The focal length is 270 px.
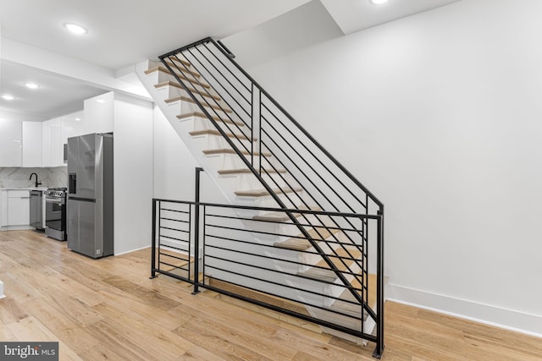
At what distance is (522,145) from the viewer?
2.14 metres

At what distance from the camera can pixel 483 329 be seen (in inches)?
85.3

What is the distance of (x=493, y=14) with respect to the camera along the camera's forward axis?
2.22 metres

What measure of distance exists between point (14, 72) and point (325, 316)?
466cm

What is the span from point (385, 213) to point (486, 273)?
0.91m

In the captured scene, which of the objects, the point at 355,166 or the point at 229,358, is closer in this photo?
the point at 229,358

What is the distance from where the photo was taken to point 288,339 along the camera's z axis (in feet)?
6.48

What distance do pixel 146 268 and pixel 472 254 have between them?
3523mm

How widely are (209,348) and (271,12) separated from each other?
2.83 metres

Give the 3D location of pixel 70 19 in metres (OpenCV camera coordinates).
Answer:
(-1.90, -1.53, 2.56)

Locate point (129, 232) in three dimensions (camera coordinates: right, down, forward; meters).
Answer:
(-2.17, 0.80, 4.16)

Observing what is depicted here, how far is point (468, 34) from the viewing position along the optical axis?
2.31m

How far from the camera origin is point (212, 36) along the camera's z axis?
2.96m

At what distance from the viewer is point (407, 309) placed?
97.2 inches

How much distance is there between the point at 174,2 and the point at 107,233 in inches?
125

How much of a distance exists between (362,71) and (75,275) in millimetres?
3926

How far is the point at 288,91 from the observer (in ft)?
10.7

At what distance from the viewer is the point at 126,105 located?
409 cm

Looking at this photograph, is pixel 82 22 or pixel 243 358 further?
pixel 82 22

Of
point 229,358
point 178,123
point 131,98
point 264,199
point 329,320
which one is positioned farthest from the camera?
point 131,98

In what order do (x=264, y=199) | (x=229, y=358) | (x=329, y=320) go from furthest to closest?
(x=264, y=199) > (x=329, y=320) > (x=229, y=358)

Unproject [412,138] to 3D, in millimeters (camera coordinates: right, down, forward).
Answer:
(1339, -402, 2570)
